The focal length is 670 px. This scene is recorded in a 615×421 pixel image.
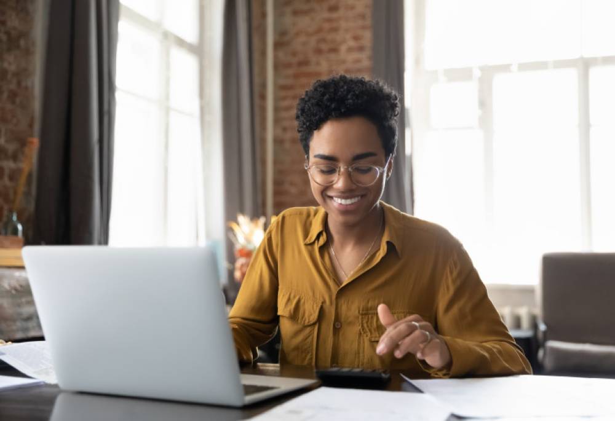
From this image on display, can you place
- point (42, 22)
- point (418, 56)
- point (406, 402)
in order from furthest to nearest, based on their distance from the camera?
point (418, 56) > point (42, 22) > point (406, 402)

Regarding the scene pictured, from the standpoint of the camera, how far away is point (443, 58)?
16.7 feet

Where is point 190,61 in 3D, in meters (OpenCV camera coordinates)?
(-0.81, -1.03, 4.66)

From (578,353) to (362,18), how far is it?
9.96 feet

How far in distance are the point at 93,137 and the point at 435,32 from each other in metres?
2.97

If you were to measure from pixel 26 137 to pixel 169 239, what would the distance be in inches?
56.2

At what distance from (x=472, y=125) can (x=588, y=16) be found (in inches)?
42.6

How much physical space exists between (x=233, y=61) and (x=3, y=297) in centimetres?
295

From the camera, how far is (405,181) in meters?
4.80

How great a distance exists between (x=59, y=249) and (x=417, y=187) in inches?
166

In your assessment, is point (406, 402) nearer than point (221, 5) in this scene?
Yes

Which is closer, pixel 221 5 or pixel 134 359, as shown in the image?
pixel 134 359

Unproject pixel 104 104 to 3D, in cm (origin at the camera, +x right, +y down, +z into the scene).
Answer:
(-97, -51, 324)

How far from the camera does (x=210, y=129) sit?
4906 millimetres

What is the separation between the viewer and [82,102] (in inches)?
121

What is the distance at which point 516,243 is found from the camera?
4.79 metres

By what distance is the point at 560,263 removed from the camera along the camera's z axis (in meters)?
3.54

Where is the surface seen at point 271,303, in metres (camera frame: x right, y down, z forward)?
(-0.09, 0.24, 1.70)

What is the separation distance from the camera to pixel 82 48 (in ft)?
10.2

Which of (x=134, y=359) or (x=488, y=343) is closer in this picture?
(x=134, y=359)

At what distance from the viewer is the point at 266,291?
1.69 m

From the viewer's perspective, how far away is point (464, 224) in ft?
16.1

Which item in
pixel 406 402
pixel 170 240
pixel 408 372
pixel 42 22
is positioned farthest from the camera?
pixel 170 240
